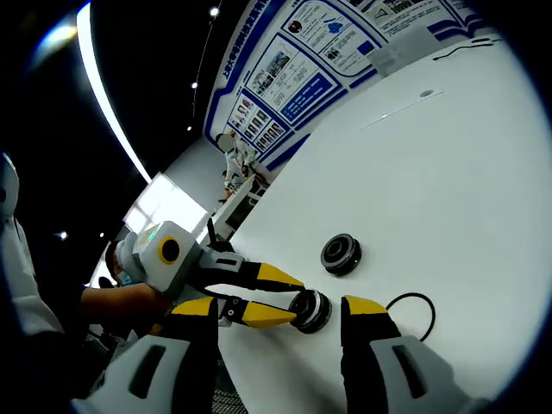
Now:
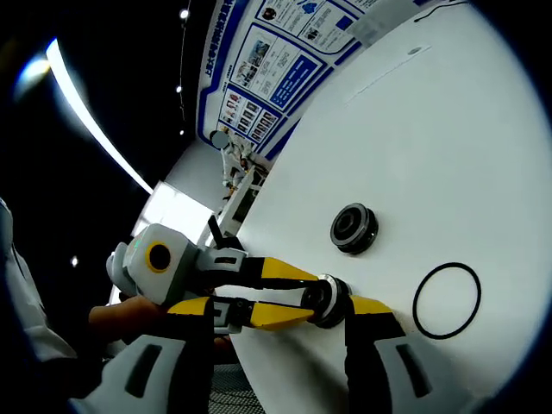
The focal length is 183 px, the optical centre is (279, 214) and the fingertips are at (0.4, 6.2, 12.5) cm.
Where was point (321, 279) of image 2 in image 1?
[307, 289]
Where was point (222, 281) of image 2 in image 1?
[221, 279]
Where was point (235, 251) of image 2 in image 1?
[235, 255]
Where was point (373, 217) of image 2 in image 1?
[358, 247]
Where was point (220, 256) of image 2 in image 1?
[222, 258]
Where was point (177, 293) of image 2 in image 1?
[178, 285]
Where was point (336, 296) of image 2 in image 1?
[319, 307]
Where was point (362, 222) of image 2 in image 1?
[348, 250]
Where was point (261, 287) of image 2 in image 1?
[254, 288]
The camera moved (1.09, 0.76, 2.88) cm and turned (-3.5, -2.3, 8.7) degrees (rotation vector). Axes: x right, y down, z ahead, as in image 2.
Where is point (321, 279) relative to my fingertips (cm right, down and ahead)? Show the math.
In image 1: (307, 289)
Lens distortion: small
Without the rotation = (307, 289) rotated by (3.5, 2.3, -8.7) degrees = (324, 271)
Disparity in y = 271 - 279 = -8 px, too small to triangulate
Depth ~ 13.3 cm
Right of the camera ~ 3.2 cm
Down from the camera ~ 5.1 cm
Offset = (right, down, depth) - fingertips = (3.2, 5.1, 13.3) - (0.4, 6.2, 12.5) = (2.8, -1.1, 0.8) cm
Would the fingertips close on that exact spot? maybe
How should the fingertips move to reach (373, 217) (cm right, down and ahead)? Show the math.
In image 1: (358, 247)
Lens distortion: small
Without the rotation = (358, 247) rotated by (3.5, 2.3, -8.7) degrees = (370, 223)
Disparity in y = 223 - 217 = 6 px, too small to triangulate
Depth ~ 13.6 cm
Right of the camera ~ 7.7 cm
Down from the camera ~ 0.3 cm
Offset = (right, down, depth) - fingertips = (7.7, 0.3, 13.6) - (0.4, 6.2, 12.5) = (7.3, -5.9, 1.1) cm
Would the fingertips close on that exact spot? no
